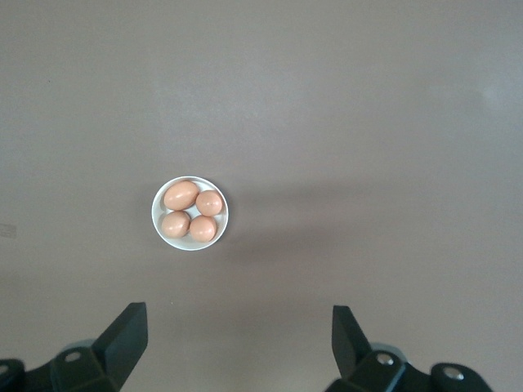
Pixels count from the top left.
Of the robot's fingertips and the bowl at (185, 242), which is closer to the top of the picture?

The bowl at (185, 242) is closer to the top edge than the robot's fingertips.

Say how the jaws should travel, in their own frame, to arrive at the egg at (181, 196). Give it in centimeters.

Should be 11.6 cm left, 2.2 cm up and 33.9 cm forward.

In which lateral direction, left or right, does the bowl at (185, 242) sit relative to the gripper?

For the bowl, it's left.

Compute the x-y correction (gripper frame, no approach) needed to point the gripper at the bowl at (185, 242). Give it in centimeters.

To center the bowl at (185, 242) on the tool axis, the gripper moves 11.1 cm left and 5.4 cm down.

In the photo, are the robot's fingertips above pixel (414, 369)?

Yes.

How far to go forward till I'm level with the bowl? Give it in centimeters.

Looks like 34.3 cm.

